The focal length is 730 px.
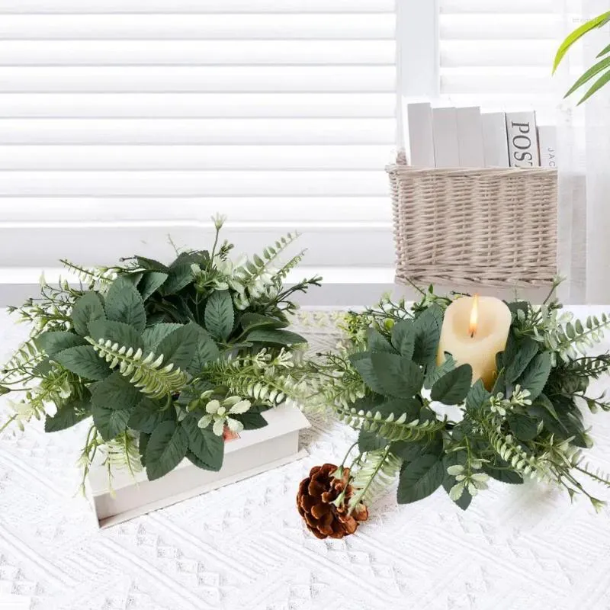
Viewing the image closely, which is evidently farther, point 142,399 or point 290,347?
point 290,347

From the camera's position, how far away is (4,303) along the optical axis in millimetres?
1827

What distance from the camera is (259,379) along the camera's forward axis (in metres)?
0.62

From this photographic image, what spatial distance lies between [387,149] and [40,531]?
1.60 meters

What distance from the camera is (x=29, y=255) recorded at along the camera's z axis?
2.05 m

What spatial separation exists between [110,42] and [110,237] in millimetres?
512

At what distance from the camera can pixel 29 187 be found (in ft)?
6.63

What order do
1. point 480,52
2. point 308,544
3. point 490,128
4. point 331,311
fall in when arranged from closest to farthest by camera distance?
point 308,544 < point 331,311 < point 490,128 < point 480,52

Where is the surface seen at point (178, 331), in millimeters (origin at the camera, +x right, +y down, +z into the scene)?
(-104, 22, 603)

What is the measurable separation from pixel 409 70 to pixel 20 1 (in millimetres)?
999

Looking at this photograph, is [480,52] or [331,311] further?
[480,52]

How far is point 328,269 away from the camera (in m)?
2.04

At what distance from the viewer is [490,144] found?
148 centimetres

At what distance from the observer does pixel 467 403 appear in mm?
569

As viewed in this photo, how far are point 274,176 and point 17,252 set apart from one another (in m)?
0.75

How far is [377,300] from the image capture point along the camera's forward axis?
176 centimetres

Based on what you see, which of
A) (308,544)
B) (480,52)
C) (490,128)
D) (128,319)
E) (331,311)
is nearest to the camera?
(308,544)

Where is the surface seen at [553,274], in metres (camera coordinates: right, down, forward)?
(0.53, -0.06, 1.56)

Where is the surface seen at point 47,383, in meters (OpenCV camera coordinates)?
(-0.22, 0.07, 0.63)

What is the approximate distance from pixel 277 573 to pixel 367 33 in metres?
1.63

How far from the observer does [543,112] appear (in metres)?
1.69

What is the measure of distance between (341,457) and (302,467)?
4 centimetres

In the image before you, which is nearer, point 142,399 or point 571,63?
point 142,399
